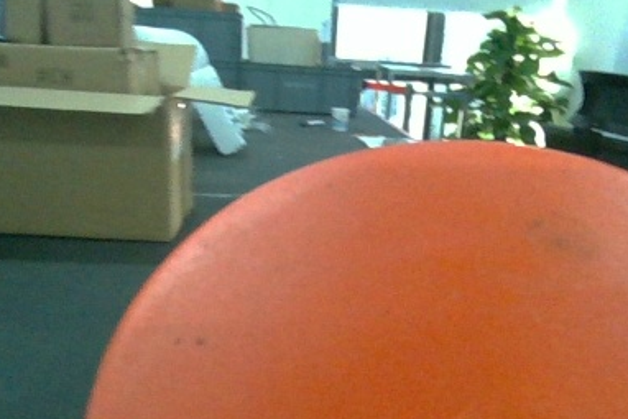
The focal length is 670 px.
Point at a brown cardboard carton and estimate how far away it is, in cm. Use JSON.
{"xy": [86, 13], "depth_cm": 107.0}
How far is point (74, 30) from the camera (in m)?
1.077
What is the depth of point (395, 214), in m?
0.073
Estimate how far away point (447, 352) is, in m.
0.065
